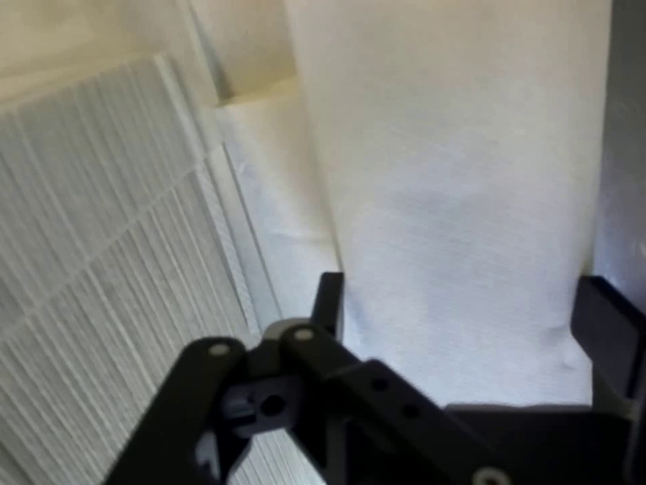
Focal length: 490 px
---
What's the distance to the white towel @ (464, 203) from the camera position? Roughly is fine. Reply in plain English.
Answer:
136 mm from the camera.
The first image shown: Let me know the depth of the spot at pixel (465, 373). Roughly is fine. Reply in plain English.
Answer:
I'd estimate 162 mm.
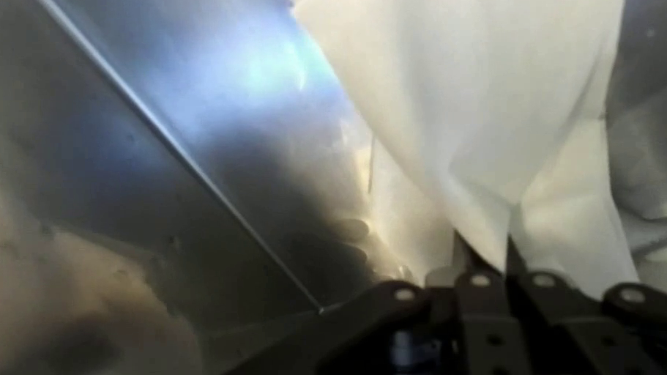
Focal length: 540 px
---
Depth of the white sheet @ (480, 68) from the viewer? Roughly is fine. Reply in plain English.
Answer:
The depth is 127 mm.
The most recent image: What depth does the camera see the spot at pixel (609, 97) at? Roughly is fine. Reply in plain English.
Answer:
Estimated at 145 mm.
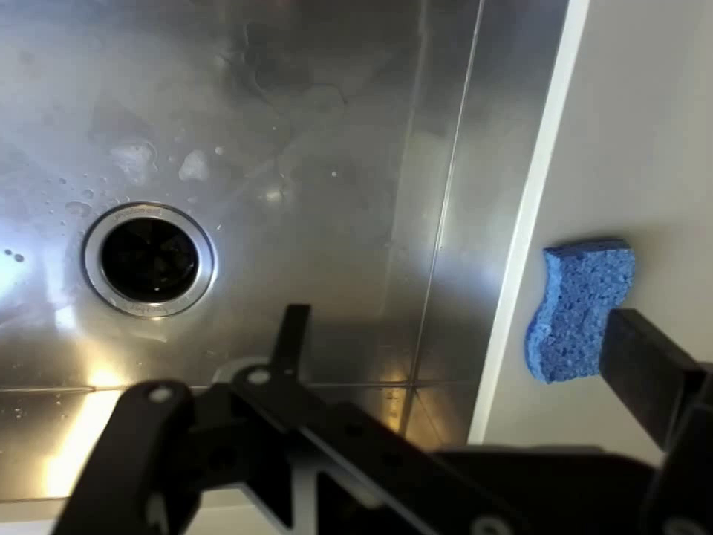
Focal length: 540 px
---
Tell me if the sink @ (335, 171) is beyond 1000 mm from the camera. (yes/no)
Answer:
no
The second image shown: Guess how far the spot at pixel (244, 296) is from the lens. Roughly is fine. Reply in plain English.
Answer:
218 mm, roughly.
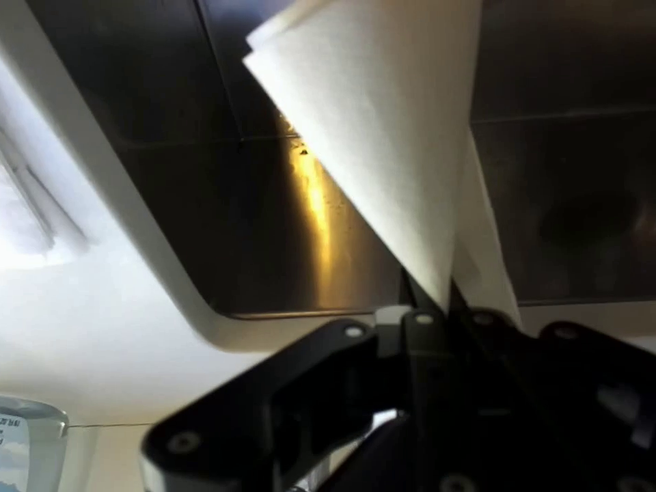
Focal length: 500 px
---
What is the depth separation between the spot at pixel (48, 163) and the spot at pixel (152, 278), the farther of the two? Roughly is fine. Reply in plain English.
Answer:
by 47 mm
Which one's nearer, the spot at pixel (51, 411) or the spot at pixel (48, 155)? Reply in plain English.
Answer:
the spot at pixel (48, 155)
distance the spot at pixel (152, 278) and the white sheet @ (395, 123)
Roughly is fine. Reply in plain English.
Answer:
117 mm or so.
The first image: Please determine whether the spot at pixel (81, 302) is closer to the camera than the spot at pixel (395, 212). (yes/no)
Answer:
yes
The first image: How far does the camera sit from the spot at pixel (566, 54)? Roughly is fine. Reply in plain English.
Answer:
I'd say 119 mm.
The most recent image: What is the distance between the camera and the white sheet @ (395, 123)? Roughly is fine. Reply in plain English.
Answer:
Roughly 126 mm.
